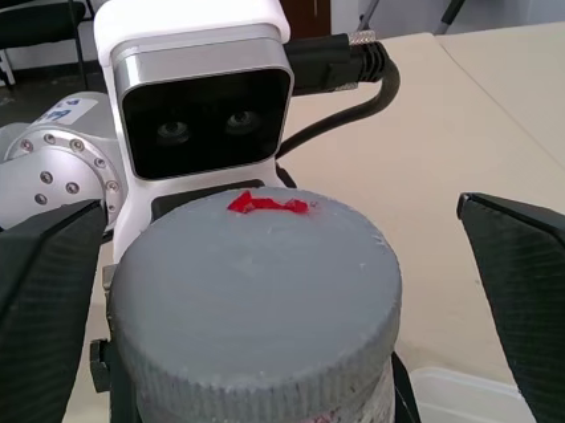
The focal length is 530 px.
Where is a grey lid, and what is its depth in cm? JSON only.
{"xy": [253, 318], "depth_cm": 7.3}
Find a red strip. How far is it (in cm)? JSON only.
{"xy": [244, 203], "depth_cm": 9.9}
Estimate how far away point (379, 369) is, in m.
0.073
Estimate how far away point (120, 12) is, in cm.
12.2
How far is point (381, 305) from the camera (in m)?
0.073
